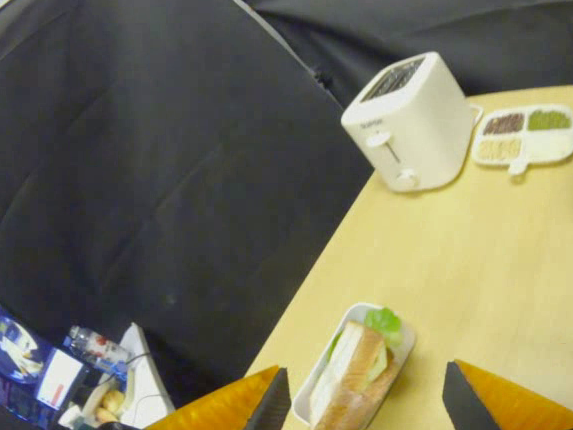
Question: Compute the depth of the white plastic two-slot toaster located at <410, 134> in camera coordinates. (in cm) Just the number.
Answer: 43.1

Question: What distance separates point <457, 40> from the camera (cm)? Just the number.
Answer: 52.7

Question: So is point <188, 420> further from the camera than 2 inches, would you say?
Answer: Yes.

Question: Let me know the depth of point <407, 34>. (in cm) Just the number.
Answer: 58.3

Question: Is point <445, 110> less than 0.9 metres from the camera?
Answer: Yes.

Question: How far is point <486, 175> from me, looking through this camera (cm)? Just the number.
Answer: 43.9

